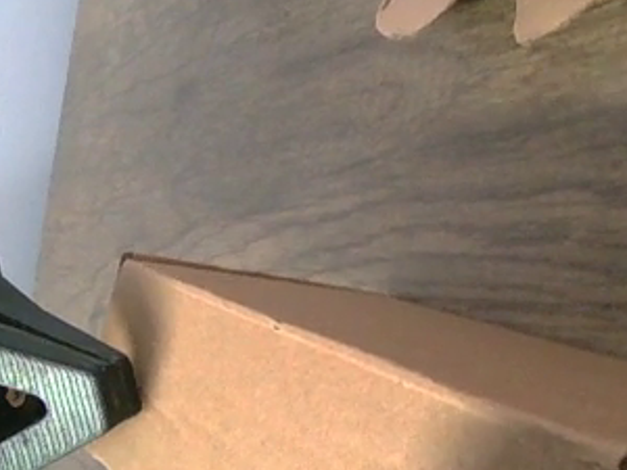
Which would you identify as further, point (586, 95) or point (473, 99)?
point (473, 99)

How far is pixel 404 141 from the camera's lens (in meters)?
0.283

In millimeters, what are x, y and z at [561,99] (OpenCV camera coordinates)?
(68, -37, 220)

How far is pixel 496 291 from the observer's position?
22.9cm

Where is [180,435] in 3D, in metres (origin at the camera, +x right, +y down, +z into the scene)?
(-0.027, 0.041, 0.167)

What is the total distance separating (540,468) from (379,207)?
0.209 meters

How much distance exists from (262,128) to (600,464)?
1.063 ft

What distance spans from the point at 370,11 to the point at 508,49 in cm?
8.9

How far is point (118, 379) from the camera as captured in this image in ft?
0.612

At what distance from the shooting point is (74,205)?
27.29 inches

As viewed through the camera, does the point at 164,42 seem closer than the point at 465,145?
No

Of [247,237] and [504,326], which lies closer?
[504,326]

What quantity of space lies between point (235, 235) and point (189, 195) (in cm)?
7.4

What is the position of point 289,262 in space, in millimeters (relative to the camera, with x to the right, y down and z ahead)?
(-9, 11, 342)

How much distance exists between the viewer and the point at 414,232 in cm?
26.9

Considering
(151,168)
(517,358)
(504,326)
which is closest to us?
(517,358)

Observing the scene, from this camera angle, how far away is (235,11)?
1.457ft

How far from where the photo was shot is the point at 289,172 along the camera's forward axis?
355 millimetres

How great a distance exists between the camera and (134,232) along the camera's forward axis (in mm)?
533

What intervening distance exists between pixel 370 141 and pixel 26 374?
0.159m

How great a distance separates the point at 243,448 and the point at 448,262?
124 mm

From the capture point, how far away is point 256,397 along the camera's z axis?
0.467 feet

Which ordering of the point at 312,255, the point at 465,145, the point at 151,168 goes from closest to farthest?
the point at 465,145 < the point at 312,255 < the point at 151,168
